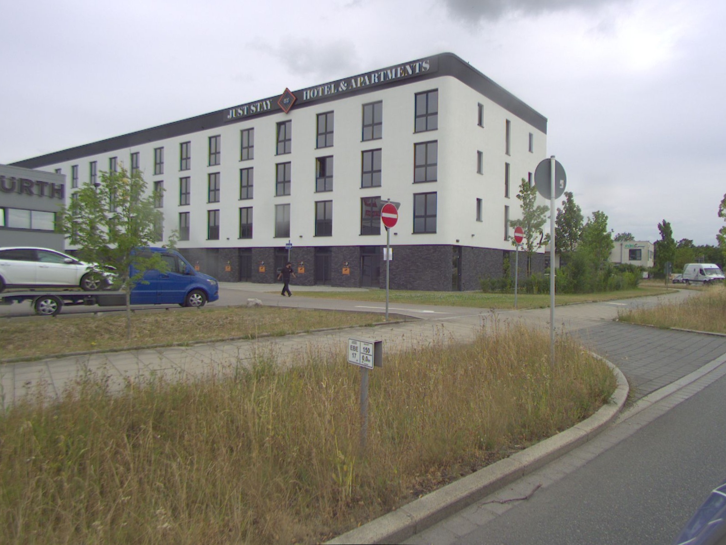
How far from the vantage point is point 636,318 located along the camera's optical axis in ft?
40.4

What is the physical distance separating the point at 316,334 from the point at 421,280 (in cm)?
2061

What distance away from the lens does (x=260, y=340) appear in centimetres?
794

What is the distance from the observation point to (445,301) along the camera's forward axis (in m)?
17.8

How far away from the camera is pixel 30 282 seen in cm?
1418

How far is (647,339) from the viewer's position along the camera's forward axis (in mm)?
9095

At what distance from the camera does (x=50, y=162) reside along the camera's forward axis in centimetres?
5585

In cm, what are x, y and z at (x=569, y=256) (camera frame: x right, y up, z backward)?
(1422, 104, -3091)

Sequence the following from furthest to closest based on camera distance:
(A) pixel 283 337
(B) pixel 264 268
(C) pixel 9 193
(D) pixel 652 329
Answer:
(B) pixel 264 268 > (C) pixel 9 193 > (D) pixel 652 329 > (A) pixel 283 337

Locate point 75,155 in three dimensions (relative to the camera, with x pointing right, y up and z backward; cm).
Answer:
(-3365, 1316, -5267)

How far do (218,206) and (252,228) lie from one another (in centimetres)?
463

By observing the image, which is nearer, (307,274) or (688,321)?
(688,321)

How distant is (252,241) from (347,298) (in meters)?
18.5

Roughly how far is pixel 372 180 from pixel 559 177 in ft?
82.2

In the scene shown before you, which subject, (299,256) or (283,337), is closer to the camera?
(283,337)

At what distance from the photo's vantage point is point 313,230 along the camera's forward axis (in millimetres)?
33703

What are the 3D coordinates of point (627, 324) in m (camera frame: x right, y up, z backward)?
(6.84, -1.28, -11.62)

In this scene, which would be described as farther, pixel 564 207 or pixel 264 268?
pixel 264 268

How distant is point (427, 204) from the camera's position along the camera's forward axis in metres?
29.1

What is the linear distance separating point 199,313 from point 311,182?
20443mm

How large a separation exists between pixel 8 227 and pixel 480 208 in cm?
2854

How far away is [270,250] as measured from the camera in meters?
36.0

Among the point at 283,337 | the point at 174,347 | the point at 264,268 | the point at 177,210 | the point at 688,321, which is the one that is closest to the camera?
the point at 174,347
